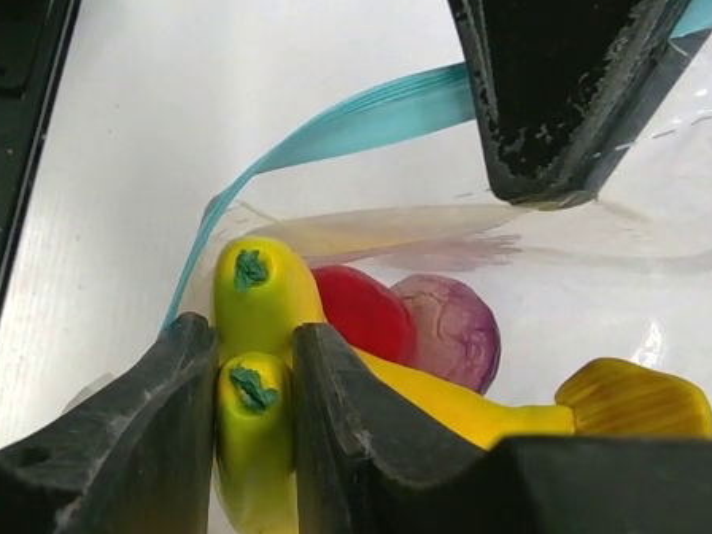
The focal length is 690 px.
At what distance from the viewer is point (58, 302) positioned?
35.1 centimetres

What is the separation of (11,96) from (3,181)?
0.183ft

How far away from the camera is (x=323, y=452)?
96 millimetres

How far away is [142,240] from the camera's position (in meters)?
0.38

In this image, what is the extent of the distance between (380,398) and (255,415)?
0.03m

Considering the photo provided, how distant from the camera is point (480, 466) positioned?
4.2cm

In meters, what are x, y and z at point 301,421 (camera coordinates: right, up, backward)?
(-0.009, -0.026, -0.115)

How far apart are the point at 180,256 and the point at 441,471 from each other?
0.33 meters

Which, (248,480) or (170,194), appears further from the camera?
(170,194)

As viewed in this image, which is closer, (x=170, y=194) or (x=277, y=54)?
(x=170, y=194)

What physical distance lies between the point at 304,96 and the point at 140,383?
36.6 centimetres

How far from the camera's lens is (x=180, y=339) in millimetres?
125

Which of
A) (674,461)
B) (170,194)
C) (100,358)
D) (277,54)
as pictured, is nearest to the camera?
(674,461)

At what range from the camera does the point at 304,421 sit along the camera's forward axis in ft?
0.39

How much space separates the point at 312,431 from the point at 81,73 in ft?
1.19

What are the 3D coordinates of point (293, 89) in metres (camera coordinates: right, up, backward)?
(-0.041, 0.115, -0.441)

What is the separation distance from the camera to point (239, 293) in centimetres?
13.2

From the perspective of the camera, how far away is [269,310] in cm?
13.2

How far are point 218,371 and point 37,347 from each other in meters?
0.26

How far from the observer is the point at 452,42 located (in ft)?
1.62

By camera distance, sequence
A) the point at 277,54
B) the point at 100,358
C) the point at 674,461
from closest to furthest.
the point at 674,461, the point at 100,358, the point at 277,54

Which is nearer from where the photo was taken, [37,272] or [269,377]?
[269,377]

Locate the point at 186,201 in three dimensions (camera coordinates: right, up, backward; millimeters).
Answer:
(-99, 39, -392)
